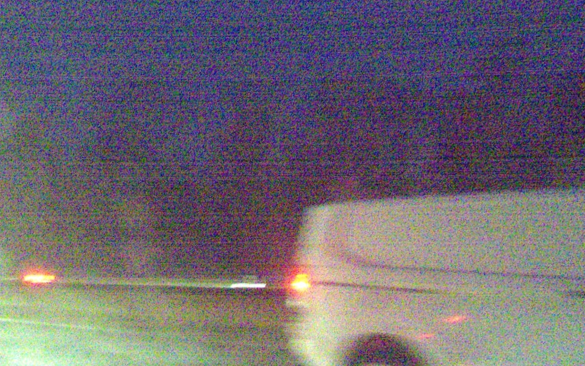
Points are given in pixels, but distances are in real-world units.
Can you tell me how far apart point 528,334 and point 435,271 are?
0.79 meters

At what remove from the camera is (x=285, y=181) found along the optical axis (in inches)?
225

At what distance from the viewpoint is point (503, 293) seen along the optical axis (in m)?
4.71

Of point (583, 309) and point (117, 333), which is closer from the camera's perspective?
point (583, 309)

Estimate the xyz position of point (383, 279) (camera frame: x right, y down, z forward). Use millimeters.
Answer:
(744, 784, 5131)

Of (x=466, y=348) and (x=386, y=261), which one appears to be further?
(x=386, y=261)

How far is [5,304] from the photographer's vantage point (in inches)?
507

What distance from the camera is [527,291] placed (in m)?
4.67

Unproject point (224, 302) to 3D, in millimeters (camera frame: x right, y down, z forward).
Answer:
(-662, 1147, 5806)

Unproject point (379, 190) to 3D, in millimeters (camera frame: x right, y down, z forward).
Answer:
(723, 71, 5318)

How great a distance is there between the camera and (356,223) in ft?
17.9

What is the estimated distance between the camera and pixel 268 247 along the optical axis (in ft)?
19.0

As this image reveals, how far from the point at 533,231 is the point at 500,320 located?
675 millimetres

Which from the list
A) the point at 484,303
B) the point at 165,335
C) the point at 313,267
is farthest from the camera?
the point at 165,335

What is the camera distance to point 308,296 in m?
5.41

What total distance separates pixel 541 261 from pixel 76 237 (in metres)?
56.9

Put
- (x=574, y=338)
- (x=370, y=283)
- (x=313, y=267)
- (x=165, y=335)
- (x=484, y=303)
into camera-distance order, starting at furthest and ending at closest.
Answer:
(x=165, y=335)
(x=313, y=267)
(x=370, y=283)
(x=484, y=303)
(x=574, y=338)

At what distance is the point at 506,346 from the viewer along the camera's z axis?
4.64 metres

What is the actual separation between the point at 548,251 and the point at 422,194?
0.99m

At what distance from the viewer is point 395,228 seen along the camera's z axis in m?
5.29

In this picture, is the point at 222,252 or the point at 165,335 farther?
the point at 165,335

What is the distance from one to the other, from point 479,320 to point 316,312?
131 centimetres

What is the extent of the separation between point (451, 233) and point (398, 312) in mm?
746
